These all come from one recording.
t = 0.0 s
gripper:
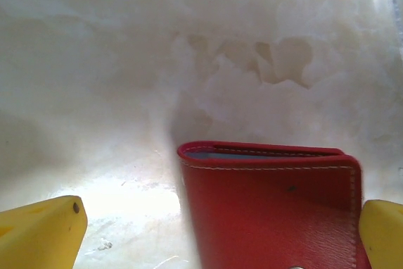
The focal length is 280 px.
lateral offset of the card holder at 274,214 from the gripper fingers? My estimate is 0.02 m to the right.
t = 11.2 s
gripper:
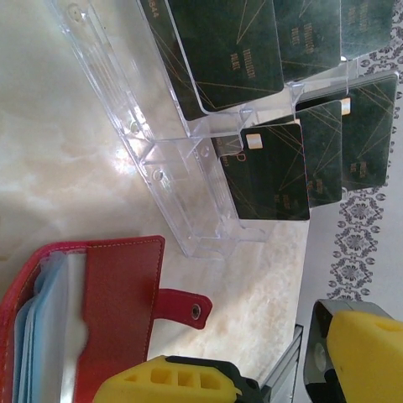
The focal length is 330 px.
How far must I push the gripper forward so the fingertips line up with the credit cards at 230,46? 0.10 m forward.
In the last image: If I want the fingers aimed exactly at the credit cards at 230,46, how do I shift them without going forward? 0.03 m to the right and 0.07 m up in the gripper's own frame.
